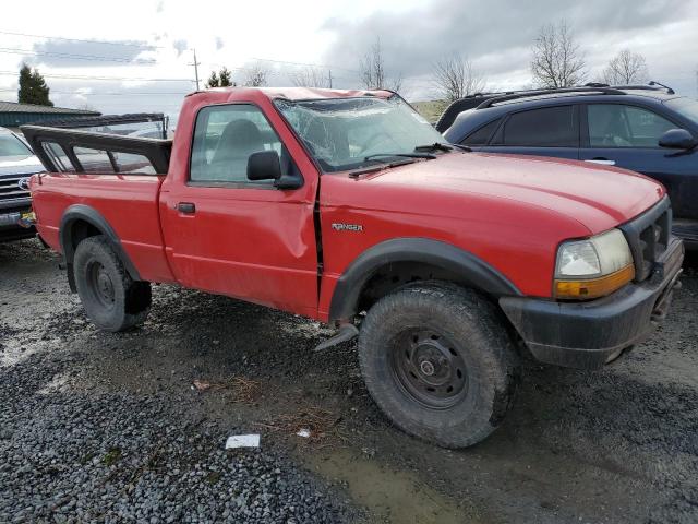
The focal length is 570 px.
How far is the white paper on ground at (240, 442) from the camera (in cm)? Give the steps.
Endpoints: (225, 442), (260, 441)
Real span ≈ 19.4 cm
Span in the image = √((260 − 225)² + (442 − 441)²) = 35 px
Distance from the camera = focal length × real span ÷ span in the image = 570 × 19.4 ÷ 35 = 315.9 cm
